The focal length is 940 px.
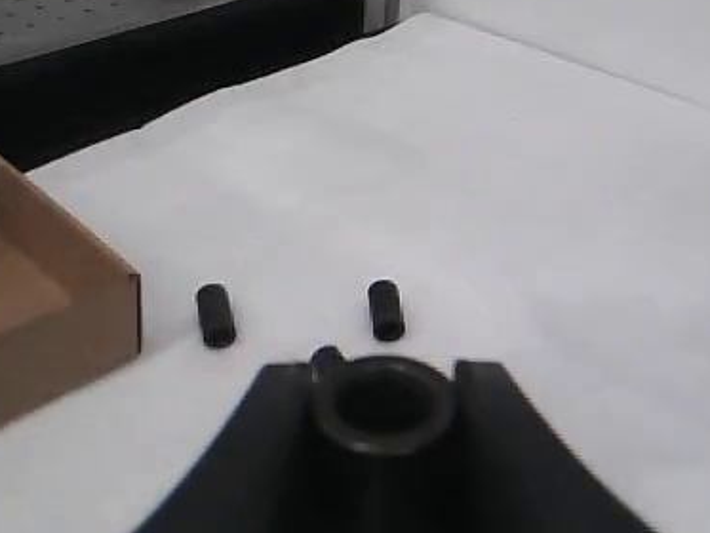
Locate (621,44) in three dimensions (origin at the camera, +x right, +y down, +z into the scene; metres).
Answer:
(0.239, -0.199, 0.827)

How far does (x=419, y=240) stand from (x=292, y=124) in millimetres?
169

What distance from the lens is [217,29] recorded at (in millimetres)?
760

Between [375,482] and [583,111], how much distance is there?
710 mm

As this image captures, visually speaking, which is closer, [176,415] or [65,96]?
[176,415]

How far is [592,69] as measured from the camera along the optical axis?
0.85 meters

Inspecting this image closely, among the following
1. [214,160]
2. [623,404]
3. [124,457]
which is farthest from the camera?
[214,160]

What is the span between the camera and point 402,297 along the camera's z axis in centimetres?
54.1

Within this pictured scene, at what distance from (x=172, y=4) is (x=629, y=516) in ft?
2.33

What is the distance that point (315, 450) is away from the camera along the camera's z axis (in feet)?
0.35

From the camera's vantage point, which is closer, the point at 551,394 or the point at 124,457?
the point at 124,457

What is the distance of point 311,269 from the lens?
0.56 metres

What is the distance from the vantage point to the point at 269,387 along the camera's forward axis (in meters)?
0.11

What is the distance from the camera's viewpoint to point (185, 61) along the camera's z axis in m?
0.75

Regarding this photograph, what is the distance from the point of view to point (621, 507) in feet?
0.28

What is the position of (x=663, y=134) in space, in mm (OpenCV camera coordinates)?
(249, -107, 749)

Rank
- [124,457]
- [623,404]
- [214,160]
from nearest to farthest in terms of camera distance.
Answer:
[124,457] → [623,404] → [214,160]

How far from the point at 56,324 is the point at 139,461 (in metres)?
0.07

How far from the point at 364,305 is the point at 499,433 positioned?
43.7cm

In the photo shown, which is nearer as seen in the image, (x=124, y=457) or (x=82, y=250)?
(x=124, y=457)

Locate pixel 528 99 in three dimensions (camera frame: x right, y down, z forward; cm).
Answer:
(14.6, -14.0, 78.0)

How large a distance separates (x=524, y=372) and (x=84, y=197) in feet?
0.96

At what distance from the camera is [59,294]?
1.681 feet
